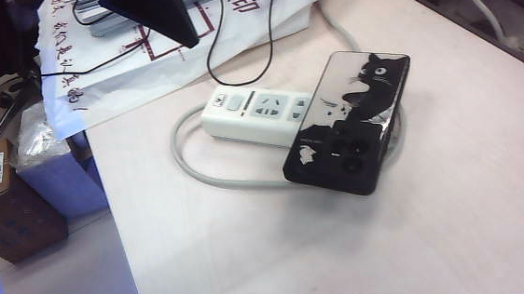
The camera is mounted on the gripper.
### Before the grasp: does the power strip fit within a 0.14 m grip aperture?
yes

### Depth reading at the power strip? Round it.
Roughly 0.44 m.

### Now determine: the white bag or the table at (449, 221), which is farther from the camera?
Looks like the white bag.

